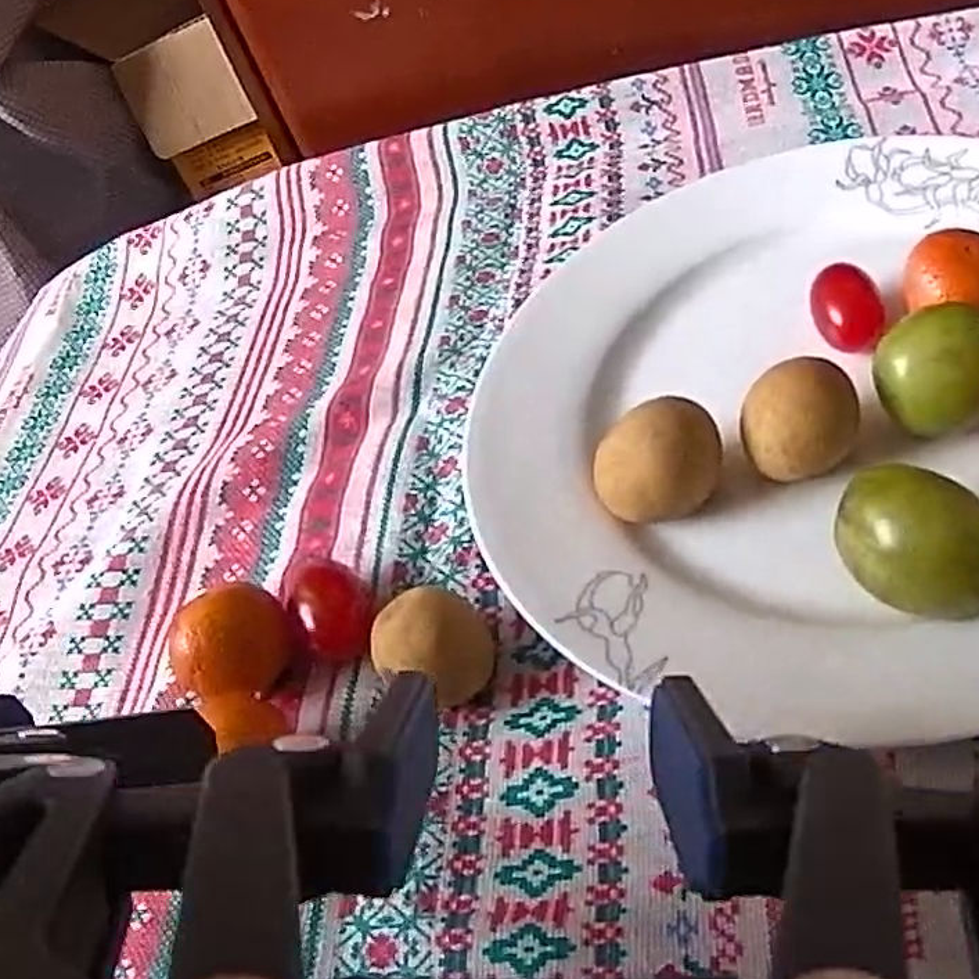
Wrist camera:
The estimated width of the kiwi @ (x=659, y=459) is 3.0 centimeters.
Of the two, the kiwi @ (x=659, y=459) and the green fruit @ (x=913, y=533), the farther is the kiwi.
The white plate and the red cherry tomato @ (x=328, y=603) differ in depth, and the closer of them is the red cherry tomato.
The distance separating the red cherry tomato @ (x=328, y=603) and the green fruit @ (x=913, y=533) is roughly 13.5 centimeters.
